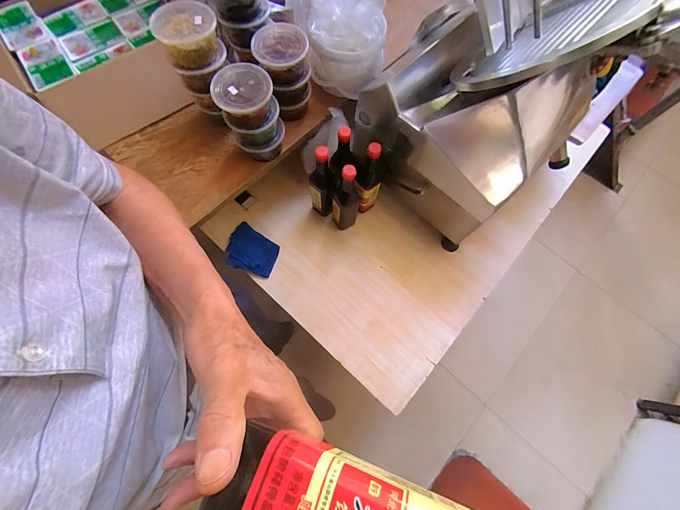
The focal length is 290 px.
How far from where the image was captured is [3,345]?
0.151 m

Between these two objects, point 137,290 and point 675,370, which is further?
point 675,370

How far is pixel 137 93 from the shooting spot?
85.7 centimetres

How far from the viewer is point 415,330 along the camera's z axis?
78.3 centimetres

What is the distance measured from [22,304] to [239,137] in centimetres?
61.8

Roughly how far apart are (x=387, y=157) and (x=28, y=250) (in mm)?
717

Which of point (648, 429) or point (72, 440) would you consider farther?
point (648, 429)

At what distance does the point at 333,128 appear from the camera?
30.70 inches

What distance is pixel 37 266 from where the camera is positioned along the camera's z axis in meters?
0.187

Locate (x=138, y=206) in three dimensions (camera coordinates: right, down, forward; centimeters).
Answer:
(-20.5, -4.9, 29.6)

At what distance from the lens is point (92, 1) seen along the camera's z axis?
0.779 m

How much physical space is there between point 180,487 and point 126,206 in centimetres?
25.1

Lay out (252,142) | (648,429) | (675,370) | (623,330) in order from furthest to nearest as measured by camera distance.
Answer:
(623,330), (675,370), (648,429), (252,142)

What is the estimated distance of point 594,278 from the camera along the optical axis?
5.261 feet

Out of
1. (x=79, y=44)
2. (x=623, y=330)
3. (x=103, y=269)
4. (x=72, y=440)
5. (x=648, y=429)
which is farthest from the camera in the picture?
(x=623, y=330)

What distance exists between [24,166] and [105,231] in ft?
0.201

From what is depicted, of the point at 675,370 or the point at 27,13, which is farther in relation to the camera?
the point at 675,370

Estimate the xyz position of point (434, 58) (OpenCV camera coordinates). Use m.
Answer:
(0.236, -0.491, 0.730)

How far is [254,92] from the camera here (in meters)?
0.579

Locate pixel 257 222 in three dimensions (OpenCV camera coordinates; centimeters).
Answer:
(-24.4, -9.4, 86.1)

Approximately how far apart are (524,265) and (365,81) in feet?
3.598

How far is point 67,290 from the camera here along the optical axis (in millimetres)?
197

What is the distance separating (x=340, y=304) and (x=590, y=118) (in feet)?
2.534
